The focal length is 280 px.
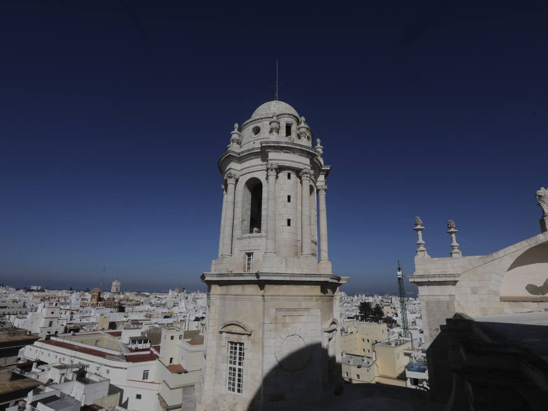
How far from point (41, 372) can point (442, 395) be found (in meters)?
50.0

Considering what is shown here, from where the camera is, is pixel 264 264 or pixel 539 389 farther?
pixel 264 264

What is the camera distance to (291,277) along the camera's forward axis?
14301 millimetres

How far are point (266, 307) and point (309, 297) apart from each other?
7.60 feet

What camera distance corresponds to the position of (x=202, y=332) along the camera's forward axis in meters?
59.5

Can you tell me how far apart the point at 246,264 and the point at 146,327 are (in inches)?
3025

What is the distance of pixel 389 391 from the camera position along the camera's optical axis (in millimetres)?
15583

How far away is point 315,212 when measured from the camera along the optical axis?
18730mm

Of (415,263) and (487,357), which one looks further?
(415,263)

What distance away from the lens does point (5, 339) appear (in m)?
7.15

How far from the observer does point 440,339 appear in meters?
13.7

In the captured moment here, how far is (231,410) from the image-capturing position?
13.8 meters

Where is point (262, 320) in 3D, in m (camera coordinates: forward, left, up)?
(14.12, 0.56, -5.70)

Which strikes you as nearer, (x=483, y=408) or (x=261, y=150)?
(x=483, y=408)

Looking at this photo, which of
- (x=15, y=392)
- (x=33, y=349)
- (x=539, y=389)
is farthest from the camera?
(x=33, y=349)

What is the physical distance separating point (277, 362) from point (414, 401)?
23.1 ft

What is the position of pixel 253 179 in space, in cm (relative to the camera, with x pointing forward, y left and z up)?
(1853, 130, 171)

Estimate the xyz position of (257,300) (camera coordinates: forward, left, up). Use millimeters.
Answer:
(14504, 832, -4849)

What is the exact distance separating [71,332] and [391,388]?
8492 cm

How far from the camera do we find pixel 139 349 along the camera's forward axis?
56471mm

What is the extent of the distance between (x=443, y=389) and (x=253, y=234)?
12.0 meters

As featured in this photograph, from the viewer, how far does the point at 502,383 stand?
12.2 ft

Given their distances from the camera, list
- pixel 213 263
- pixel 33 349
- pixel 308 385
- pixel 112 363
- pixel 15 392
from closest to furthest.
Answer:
pixel 15 392
pixel 308 385
pixel 213 263
pixel 112 363
pixel 33 349
